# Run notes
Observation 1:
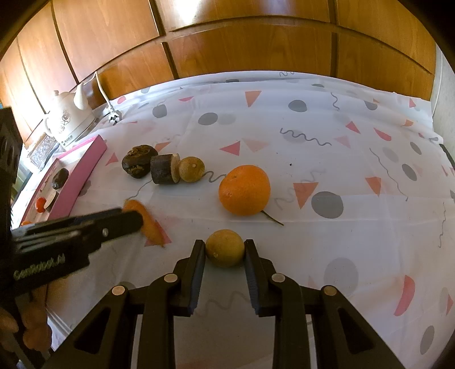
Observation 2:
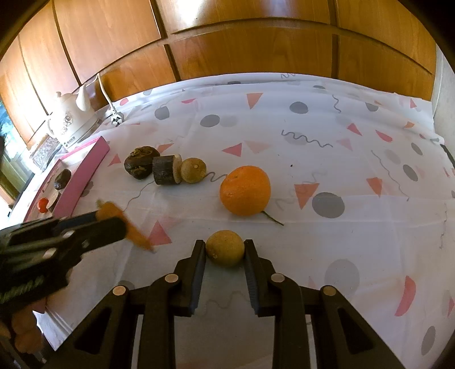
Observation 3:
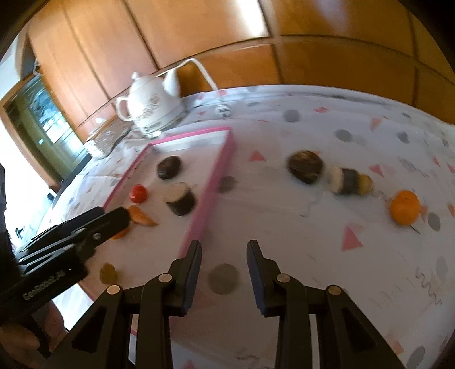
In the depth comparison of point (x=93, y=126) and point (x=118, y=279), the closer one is point (x=118, y=279).
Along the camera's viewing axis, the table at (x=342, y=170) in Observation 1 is 15.0cm out.
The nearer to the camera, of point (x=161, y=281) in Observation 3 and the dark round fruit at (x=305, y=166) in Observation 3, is point (x=161, y=281) in Observation 3.
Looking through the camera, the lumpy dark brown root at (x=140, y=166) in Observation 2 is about 18.3cm away.
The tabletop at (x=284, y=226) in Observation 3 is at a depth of 16.7cm.
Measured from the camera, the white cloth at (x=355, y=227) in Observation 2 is 11.4cm away.
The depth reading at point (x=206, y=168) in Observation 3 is 25.4cm.
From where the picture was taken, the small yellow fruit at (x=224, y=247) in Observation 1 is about 10.5cm away.
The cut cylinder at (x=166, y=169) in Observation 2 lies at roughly 15.8cm from the camera.
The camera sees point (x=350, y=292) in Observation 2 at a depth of 8.5cm.
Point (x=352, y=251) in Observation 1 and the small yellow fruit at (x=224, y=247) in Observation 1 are 9.9cm apart.
